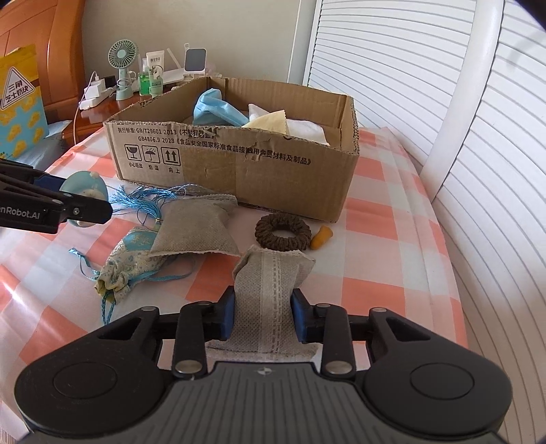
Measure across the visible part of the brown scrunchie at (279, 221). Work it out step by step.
Physical size ≈ 4.7 cm
Edges: (255, 232), (311, 232)
Size in pixels = 311 − 255 = 56 px
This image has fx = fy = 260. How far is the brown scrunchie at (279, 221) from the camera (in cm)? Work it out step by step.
Distance = focal length × physical size ÷ size in pixels = 260 × 4.7 ÷ 56 = 21.8 cm
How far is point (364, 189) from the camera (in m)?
0.288
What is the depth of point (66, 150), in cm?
54.5
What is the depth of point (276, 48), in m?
0.813
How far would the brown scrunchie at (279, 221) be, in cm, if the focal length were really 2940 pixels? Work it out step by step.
Distance = focal length × physical size ÷ size in pixels = 2940 × 4.7 ÷ 56 = 246.8 cm
